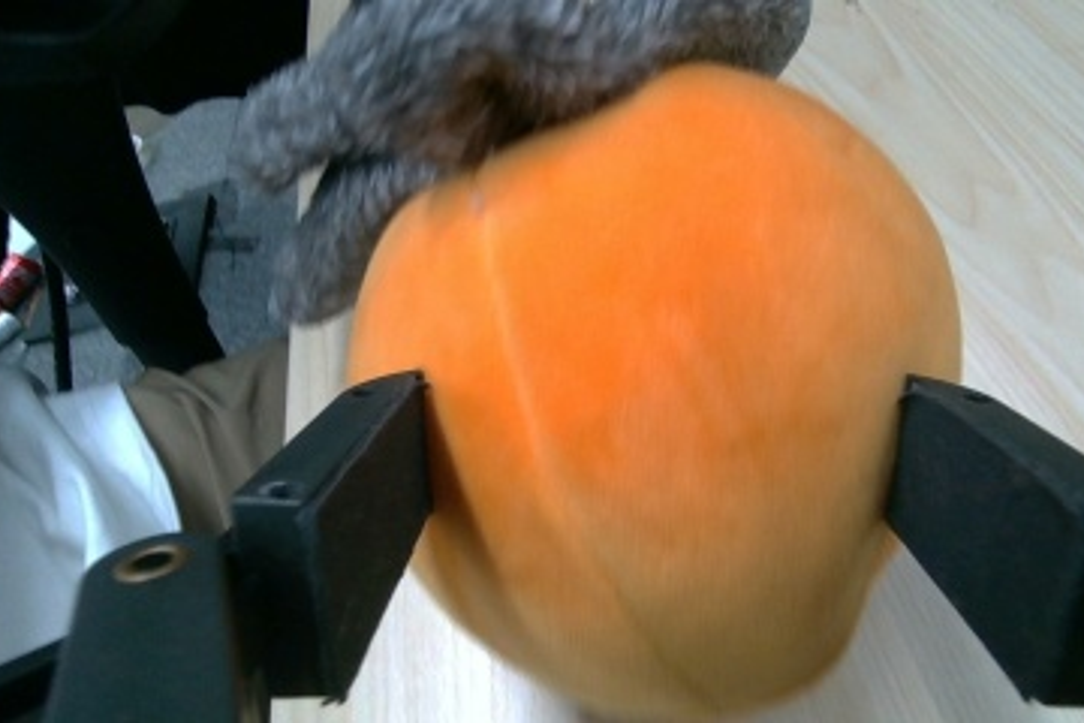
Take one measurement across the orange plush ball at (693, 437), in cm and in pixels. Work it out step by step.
Real span ≈ 9.4 cm
Opposite edges: (548, 133), (810, 682)
Span in the image = √((810 − 548)² + (682 − 133)²) = 608 px
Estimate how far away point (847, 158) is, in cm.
9.7
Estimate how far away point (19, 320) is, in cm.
113.9
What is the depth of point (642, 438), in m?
0.092
